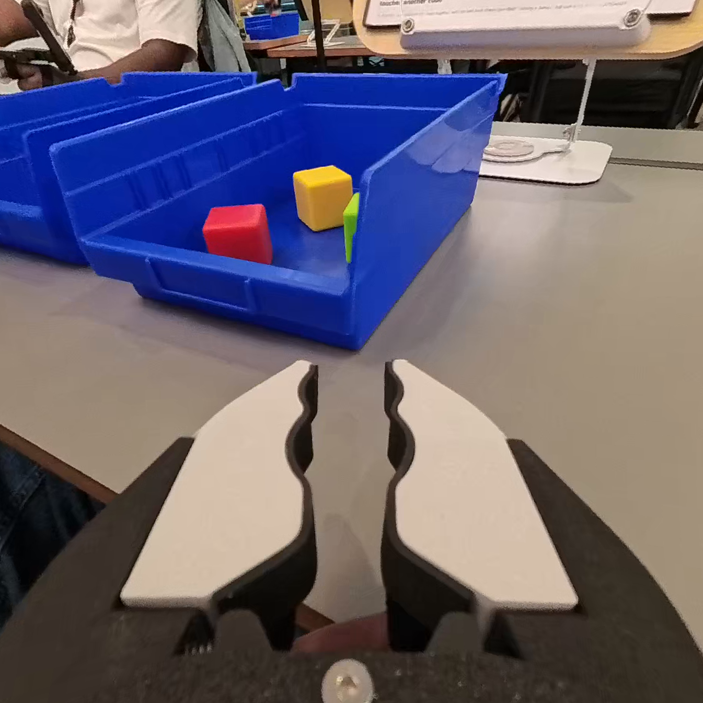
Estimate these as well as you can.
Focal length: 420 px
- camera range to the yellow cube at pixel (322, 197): 38.4 centimeters
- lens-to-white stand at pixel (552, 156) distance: 53.8 centimeters
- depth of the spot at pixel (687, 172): 47.6 centimeters
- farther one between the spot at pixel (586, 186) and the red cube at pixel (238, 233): the spot at pixel (586, 186)
